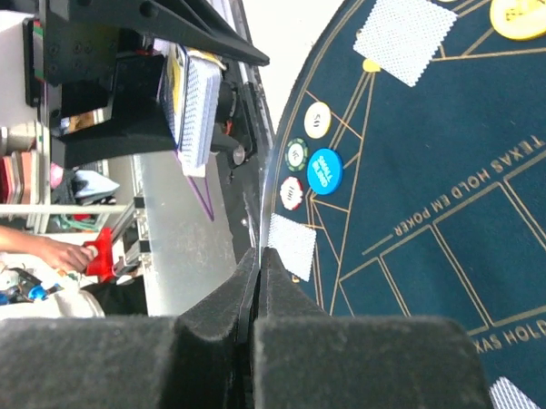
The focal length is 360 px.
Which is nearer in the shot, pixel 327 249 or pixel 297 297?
pixel 297 297

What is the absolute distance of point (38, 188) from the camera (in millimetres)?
1904

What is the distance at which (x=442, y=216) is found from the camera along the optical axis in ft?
0.946

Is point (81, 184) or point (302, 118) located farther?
point (81, 184)

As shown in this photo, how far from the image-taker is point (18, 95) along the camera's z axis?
0.650 ft

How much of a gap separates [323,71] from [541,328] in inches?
12.26

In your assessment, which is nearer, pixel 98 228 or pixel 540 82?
pixel 540 82

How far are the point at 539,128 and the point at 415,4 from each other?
0.502 ft

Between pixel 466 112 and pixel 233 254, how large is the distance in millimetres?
385

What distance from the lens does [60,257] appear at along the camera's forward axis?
89.6cm

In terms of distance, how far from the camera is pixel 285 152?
1.471 feet

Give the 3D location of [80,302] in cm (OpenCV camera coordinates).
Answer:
(-55.6, 28.4, 102.6)

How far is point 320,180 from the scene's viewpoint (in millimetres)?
395

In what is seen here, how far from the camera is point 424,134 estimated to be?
30.2 cm

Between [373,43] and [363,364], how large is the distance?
368 millimetres

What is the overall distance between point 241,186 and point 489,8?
0.369 meters

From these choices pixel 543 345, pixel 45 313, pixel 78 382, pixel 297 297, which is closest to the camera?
pixel 78 382

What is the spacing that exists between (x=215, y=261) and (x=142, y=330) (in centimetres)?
58.5

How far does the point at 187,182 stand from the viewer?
2.300 feet

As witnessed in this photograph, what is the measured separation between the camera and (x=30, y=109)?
0.207 metres

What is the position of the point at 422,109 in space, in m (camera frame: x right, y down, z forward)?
(0.129, -0.082, 0.303)

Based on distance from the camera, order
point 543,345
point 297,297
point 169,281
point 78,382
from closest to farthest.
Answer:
point 78,382, point 297,297, point 543,345, point 169,281

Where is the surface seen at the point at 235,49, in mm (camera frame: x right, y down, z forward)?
(-23, -96, 222)
